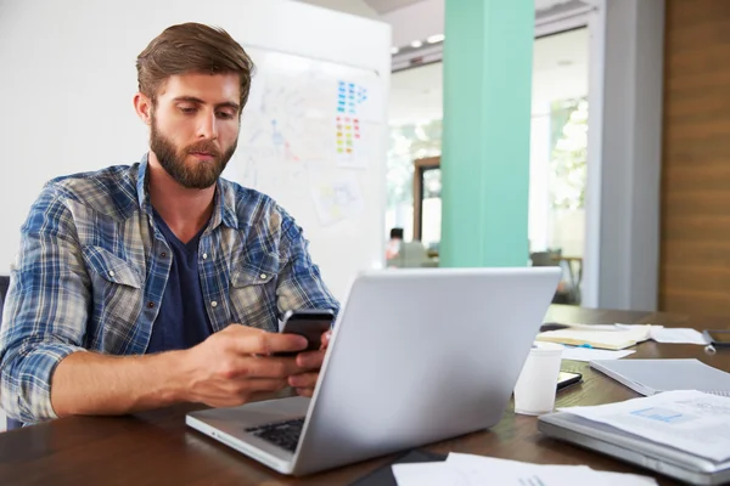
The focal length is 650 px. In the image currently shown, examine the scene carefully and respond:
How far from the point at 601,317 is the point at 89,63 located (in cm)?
191

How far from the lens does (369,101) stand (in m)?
3.02

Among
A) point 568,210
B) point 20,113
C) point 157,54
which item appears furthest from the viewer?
point 568,210

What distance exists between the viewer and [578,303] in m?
5.63

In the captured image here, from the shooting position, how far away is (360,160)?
117 inches

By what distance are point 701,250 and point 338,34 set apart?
2665 mm

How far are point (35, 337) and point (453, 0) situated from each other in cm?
270

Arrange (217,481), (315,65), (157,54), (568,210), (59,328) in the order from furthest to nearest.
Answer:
1. (568,210)
2. (315,65)
3. (157,54)
4. (59,328)
5. (217,481)

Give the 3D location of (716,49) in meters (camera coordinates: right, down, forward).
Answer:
(2.12, -1.17, 3.94)

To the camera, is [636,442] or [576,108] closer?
[636,442]

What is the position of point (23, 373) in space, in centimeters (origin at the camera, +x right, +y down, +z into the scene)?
(-48, 18, 91)

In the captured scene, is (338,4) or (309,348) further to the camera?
(338,4)

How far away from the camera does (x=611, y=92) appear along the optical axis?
404cm

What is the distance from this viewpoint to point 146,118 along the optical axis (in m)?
1.45

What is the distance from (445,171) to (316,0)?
1.62m

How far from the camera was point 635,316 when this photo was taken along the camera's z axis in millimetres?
2133

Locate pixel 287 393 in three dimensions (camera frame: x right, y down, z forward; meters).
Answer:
(-0.12, 0.23, 0.98)

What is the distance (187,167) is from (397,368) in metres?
0.84

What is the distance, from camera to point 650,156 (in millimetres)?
4066

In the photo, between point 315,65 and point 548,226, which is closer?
point 315,65

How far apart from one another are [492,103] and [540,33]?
1.83m

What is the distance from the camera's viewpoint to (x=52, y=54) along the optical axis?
217 centimetres

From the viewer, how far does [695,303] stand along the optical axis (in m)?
4.07
